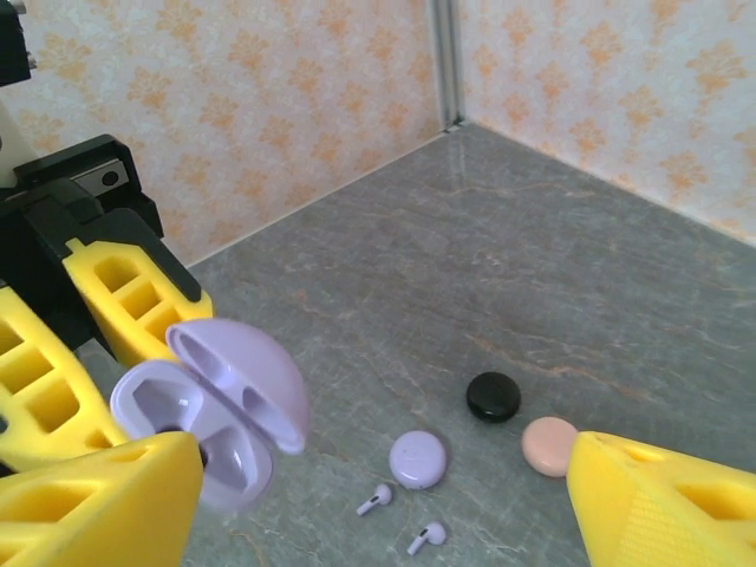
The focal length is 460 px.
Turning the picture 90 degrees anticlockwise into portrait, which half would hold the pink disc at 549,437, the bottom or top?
Top
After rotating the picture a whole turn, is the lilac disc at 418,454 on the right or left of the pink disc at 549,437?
Left
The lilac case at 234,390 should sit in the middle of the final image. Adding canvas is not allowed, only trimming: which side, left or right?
Right
